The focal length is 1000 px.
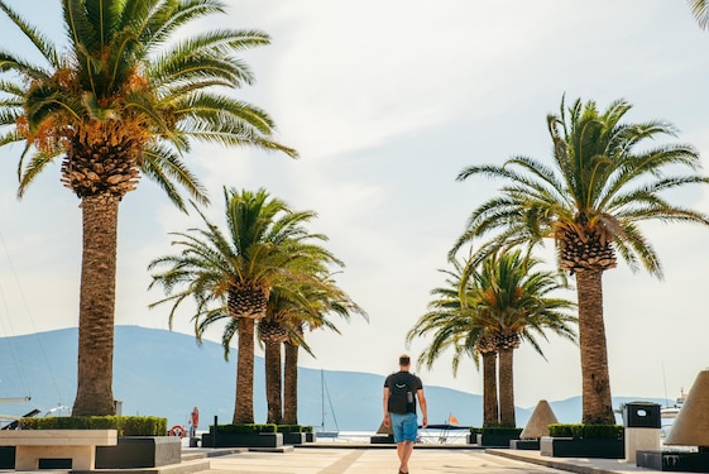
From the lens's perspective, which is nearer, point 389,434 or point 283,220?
point 283,220

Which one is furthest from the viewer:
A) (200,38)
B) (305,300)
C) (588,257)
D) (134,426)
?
(305,300)

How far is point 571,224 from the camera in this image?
27.5 metres

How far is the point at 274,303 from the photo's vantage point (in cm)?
3893

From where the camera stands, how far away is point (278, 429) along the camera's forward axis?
3954 cm

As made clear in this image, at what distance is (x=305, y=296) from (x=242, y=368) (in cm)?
586

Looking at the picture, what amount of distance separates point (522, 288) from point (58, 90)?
26108 mm

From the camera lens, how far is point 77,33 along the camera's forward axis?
18.4m

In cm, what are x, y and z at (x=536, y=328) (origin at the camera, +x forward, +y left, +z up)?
(4206, -765, -383)

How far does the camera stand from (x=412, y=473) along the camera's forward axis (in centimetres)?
1750

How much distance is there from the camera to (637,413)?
2053cm

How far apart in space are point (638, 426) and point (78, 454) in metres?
11.3

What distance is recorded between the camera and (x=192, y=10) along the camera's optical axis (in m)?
20.4

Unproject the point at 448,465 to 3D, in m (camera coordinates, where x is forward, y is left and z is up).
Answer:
(21.56, -2.02, -4.93)

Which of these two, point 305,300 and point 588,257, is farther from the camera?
point 305,300

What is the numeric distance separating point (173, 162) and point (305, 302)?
14.0 m

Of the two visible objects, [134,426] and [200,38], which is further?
[200,38]

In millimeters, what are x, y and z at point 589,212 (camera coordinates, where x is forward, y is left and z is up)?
(27285, -6410, 655)

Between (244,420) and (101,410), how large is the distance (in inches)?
652

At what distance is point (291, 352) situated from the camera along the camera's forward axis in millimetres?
46064

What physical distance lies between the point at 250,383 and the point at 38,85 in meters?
18.5

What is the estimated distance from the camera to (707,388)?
17.3 metres

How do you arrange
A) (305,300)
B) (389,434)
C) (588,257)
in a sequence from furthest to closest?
(389,434) > (305,300) > (588,257)
